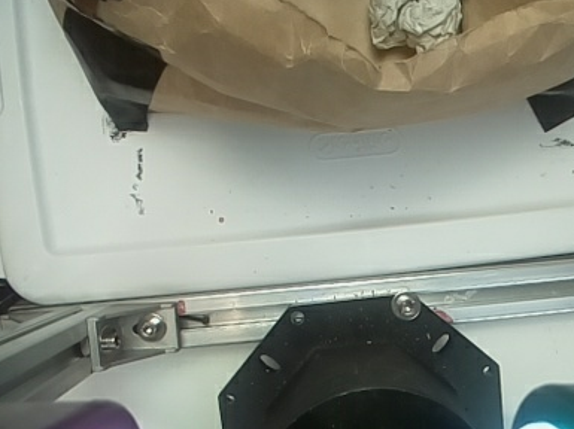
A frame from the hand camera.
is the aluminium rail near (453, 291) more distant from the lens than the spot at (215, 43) Yes.
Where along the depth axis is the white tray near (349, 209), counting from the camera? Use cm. 28.7 centimeters.
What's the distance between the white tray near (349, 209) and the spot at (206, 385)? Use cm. 13.8 centimeters.
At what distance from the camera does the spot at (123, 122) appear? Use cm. 29.1 centimeters.
